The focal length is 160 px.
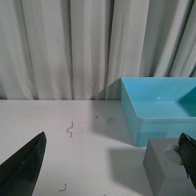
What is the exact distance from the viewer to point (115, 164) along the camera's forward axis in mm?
387

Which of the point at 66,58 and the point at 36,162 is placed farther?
the point at 66,58

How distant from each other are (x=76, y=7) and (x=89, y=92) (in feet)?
0.935

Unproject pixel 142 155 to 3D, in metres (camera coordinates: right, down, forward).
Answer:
(0.113, 0.146, 0.413)

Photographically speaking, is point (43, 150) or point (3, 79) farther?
point (3, 79)

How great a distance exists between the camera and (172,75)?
59.4 centimetres

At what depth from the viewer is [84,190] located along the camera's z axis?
1.087 ft

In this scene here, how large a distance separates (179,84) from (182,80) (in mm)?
15

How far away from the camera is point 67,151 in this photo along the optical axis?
41.7 centimetres

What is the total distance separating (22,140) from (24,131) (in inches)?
1.42

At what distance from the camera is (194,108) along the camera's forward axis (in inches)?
23.62

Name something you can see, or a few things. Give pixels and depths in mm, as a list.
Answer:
- round-recess cube [164,169]: 283 mm

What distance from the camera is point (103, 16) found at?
18.50 inches

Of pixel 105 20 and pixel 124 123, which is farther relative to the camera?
pixel 124 123

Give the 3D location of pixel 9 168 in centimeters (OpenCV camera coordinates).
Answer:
(-3.8, 3.0, 6.7)

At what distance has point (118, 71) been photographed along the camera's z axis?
56.3 cm

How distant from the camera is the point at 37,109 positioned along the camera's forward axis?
22.64 inches

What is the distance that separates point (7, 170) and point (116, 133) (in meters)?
0.432
